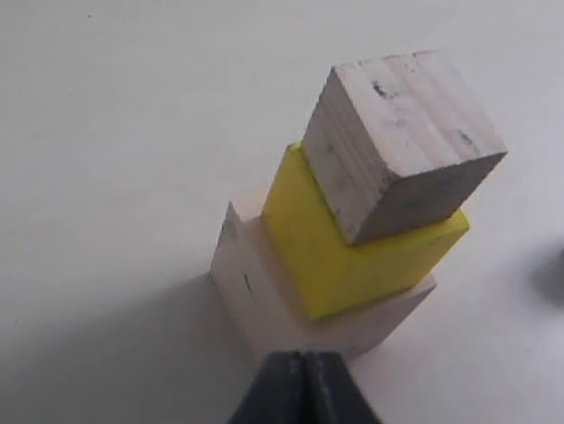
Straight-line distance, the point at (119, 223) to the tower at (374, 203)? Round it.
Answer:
0.21 metres
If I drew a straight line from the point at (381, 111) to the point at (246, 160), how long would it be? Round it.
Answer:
0.22 metres
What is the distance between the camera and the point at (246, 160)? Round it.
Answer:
0.45 metres
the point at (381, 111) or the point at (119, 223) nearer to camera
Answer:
the point at (381, 111)
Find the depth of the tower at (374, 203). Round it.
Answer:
0.24 metres
